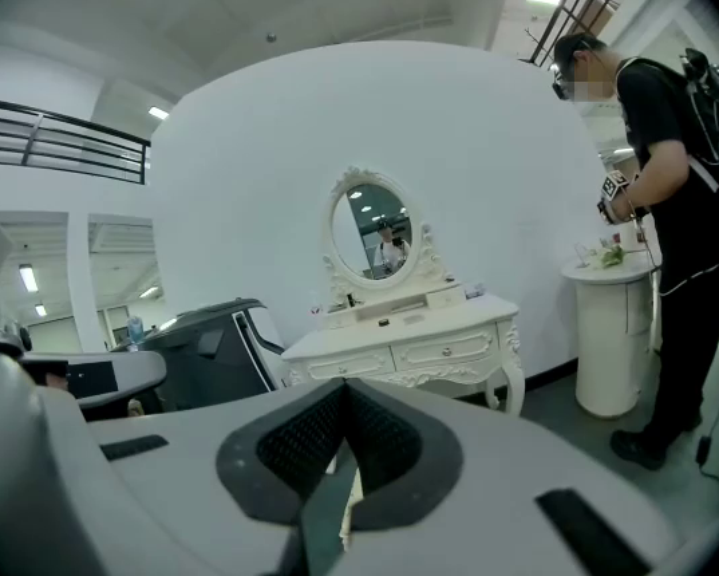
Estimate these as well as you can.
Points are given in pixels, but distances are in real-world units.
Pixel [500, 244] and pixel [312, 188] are 41.2 inches apart.
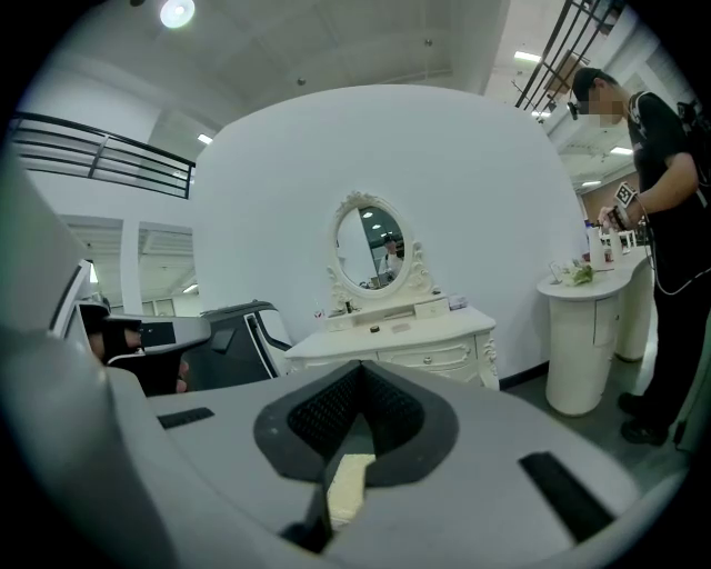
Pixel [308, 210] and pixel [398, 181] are 23.4 inches apart.
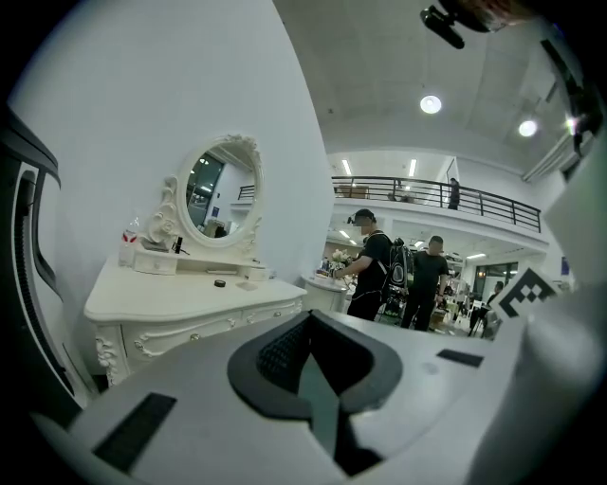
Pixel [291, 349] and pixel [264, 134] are 44.8 inches apart.
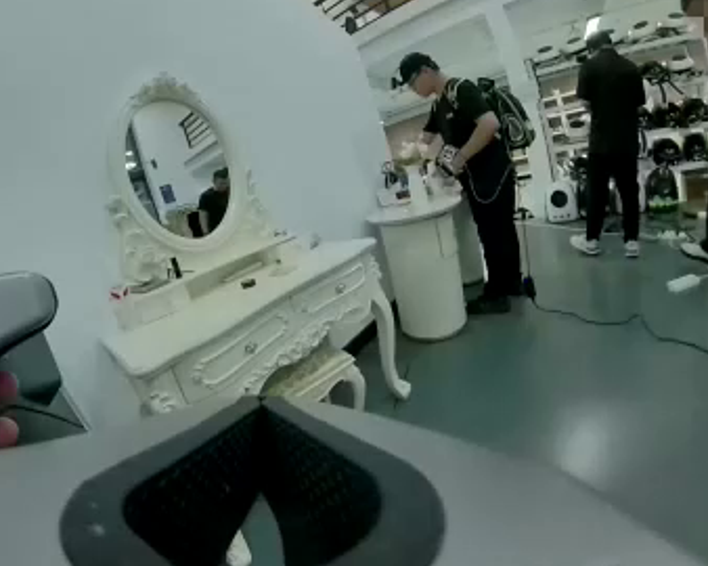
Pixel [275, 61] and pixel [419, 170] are 37.4 inches apart.
